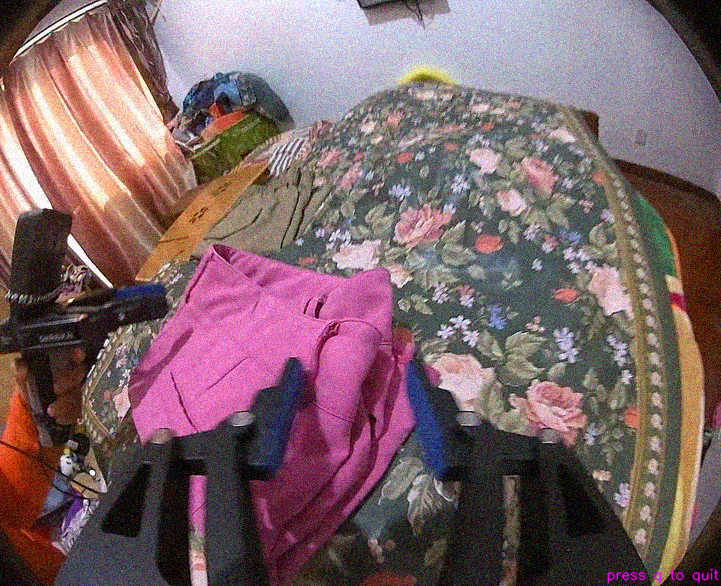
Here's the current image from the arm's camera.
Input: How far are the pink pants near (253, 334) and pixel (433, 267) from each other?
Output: around 0.169 m
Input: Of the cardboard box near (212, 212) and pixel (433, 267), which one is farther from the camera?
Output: the cardboard box near (212, 212)
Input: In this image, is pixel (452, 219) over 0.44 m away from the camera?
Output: no
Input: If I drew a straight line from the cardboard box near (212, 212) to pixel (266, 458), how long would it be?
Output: around 0.825 m
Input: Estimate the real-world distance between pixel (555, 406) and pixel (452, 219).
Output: around 0.201 m
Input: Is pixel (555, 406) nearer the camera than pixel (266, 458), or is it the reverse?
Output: pixel (266, 458)
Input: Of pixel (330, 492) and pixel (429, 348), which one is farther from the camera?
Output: pixel (429, 348)
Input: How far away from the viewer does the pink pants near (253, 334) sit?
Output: around 0.164 m
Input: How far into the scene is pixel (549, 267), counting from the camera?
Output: around 0.203 m
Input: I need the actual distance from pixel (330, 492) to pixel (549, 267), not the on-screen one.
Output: around 0.241 m
